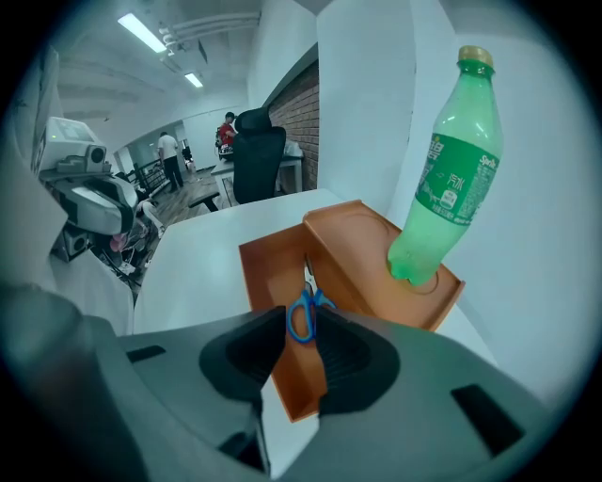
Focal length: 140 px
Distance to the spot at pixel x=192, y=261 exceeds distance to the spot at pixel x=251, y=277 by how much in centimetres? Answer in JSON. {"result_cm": 4.8}
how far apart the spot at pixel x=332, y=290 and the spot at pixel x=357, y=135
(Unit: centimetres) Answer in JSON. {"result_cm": 37.9}
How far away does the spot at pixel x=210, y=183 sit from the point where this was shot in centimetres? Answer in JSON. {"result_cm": 317.7}
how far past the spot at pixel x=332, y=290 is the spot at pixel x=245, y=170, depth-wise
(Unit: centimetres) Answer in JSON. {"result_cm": 64.2}
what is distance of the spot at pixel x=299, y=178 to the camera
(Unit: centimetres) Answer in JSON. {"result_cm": 130.7}
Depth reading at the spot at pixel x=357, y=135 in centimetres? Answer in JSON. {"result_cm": 31.0}
